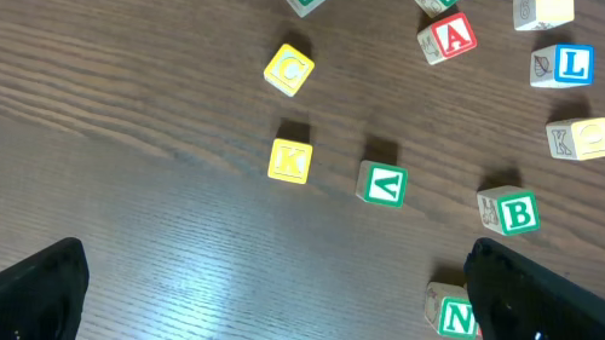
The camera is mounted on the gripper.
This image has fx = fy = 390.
- Teleop here, how wide is the yellow-faced cube at column 289, row 68 so I can set the jaws?
A: 1.2 inches B: 0.2 inches C: 0.3 inches D: 0.6 inches
- A
- What's the distance to the yellow-faced cube at column 289, row 68 from the camera position?
A: 7.4 inches B: 4.5 inches C: 12.0 inches
- C
